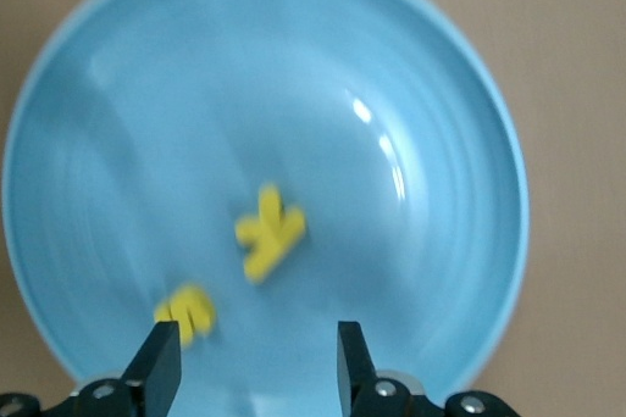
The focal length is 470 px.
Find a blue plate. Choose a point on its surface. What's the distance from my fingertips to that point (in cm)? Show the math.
Where the fingertips would meet: pixel (257, 344), depth ≈ 16.4 cm
Blue plate: pixel (136, 112), depth ≈ 19.3 cm
Ahead = object depth − fingertip depth = 19.3 − 16.4 = 2.9 cm
Right of the fingertips ≈ -5.1 cm
Down from the fingertips ≈ -8.4 cm
Straight-line distance = √(ahead² + right² + down²) = √(2.9² + (-5.1)² + (-8.4)²) = 10.2 cm
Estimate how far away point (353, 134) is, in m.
0.185
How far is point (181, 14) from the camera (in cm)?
17.9
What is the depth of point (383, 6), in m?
0.167
